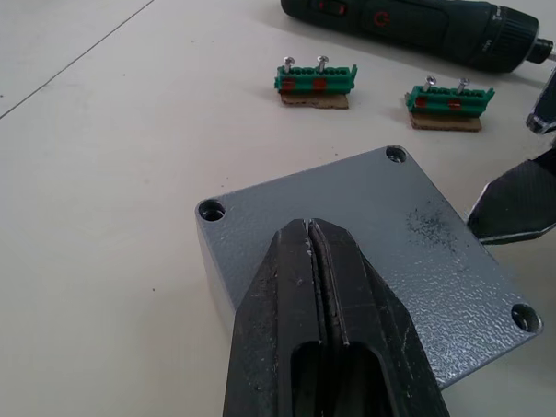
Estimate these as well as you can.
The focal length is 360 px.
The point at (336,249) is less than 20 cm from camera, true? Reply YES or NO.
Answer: YES.
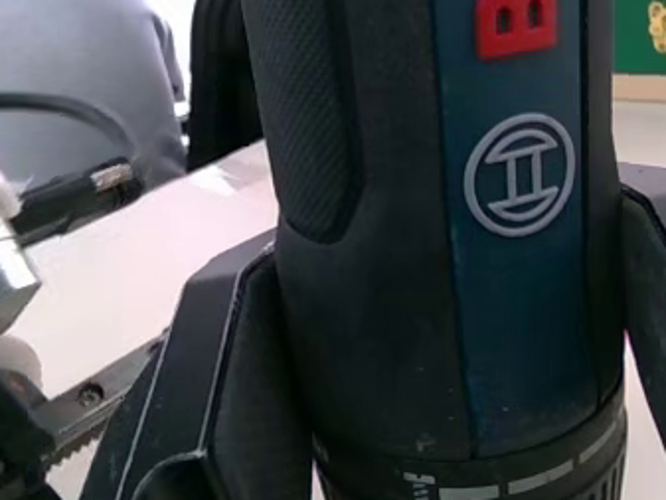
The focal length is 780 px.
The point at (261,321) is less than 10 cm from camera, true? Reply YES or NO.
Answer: YES.
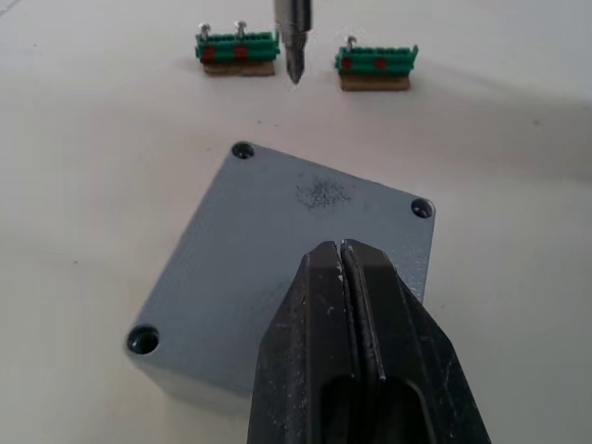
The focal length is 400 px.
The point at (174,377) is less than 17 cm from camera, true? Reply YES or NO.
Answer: YES.
